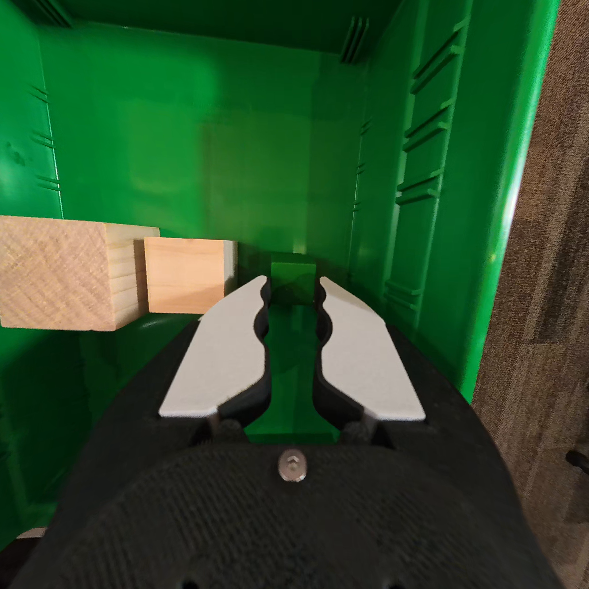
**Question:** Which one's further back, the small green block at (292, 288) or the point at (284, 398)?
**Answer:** point at (284, 398)

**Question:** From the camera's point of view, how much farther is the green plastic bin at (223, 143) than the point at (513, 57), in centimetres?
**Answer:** 8.2

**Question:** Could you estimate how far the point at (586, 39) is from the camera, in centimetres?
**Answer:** 79.7

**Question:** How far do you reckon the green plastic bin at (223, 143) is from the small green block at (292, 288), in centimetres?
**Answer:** 9.9

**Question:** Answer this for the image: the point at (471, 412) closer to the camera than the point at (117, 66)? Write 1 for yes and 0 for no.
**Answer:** 1

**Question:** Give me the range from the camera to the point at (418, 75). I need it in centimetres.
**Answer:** 10.6

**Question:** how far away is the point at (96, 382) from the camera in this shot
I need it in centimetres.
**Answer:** 17.5

